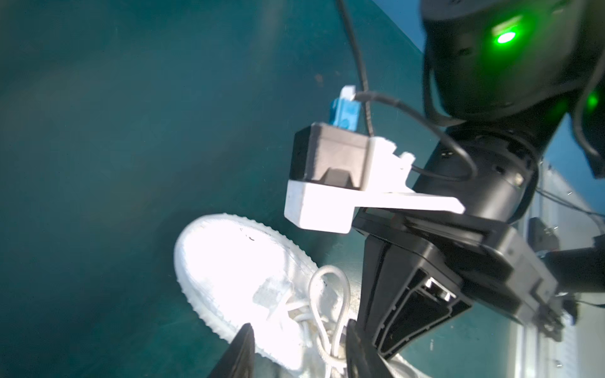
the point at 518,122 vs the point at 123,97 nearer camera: The point at 518,122
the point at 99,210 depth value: 17.0 centimetres
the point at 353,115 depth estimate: 11.8 centimetres
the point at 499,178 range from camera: 13.0 centimetres
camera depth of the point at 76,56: 20.8 centimetres
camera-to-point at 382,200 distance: 11.0 centimetres
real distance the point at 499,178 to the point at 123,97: 31.3 centimetres
